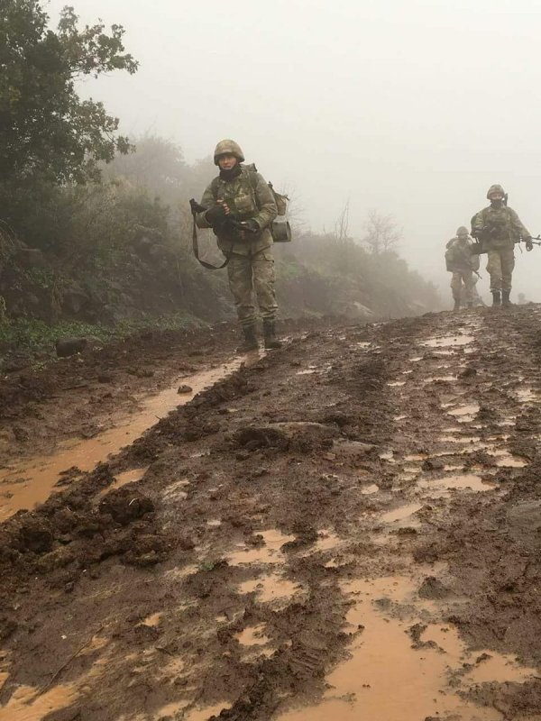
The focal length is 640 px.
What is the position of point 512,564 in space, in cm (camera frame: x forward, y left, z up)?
(221, -83, -70)

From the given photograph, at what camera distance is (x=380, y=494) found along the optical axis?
2.94 metres

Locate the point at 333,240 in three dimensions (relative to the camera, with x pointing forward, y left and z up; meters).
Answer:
(24.89, -2.43, 4.66)

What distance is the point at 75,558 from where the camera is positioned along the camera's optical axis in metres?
2.71

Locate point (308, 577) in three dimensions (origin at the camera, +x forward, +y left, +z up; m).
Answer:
(2.31, -0.14, -0.78)

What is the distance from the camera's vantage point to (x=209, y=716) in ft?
5.53

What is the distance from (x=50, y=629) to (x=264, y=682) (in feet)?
2.89

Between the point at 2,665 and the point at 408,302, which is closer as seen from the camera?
the point at 2,665

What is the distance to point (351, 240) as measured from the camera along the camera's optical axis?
87.1ft

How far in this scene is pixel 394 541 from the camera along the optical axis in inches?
97.9

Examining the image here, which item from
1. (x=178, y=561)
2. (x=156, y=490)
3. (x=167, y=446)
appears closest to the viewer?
(x=178, y=561)

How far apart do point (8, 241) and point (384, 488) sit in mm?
7524

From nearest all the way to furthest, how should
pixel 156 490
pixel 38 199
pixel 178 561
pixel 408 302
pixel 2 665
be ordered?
1. pixel 2 665
2. pixel 178 561
3. pixel 156 490
4. pixel 38 199
5. pixel 408 302

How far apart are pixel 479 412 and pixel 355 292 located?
55.3 ft

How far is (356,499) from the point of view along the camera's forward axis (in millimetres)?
2898

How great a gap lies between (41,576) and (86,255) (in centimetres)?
837

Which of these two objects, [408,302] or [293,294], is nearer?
[293,294]

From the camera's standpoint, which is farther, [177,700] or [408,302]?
[408,302]

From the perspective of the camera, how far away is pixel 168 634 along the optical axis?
6.81 ft

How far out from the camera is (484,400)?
4.33 m

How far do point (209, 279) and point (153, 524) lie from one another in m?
10.1

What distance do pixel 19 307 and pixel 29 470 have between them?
521 cm

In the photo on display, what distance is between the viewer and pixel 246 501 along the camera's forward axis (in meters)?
3.04
